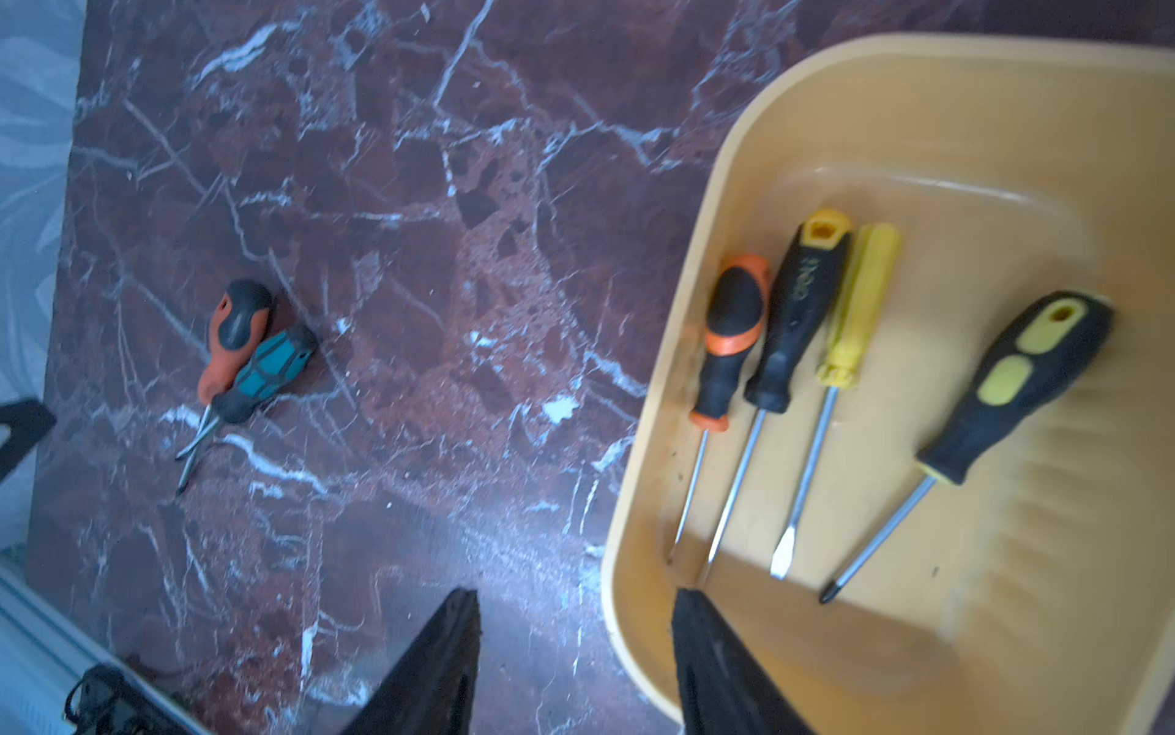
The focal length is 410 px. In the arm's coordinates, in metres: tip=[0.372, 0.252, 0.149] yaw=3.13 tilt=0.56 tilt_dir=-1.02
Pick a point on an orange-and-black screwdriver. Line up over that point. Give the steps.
Orange-and-black screwdriver: pixel (736, 315)
Spot straight below the gripper: (638, 504)
Error right in the picture ≈ 0.038 m
Error up in the picture ≈ 0.074 m
Picture right, in the arm's axes = (cos(yaw), sin(yaw)) = (cos(3.13), sin(3.13)) = (-1.000, 0.012)
Picture up, in the arm's axes = (-sin(yaw), cos(yaw)) = (-0.012, -1.000)
Move = error right · picture right + error up · picture up = 0.038 · (-1.000, 0.012) + 0.074 · (-0.012, -1.000) = (-0.039, -0.074) m
New position = tip + move = (0.372, 0.252) + (-0.039, -0.074) = (0.333, 0.178) m
Distance to move = √((-0.039)² + (-0.074)²) = 0.084 m
Lined up to begin with (within 0.02 m)? 0.084 ≥ 0.02, so no
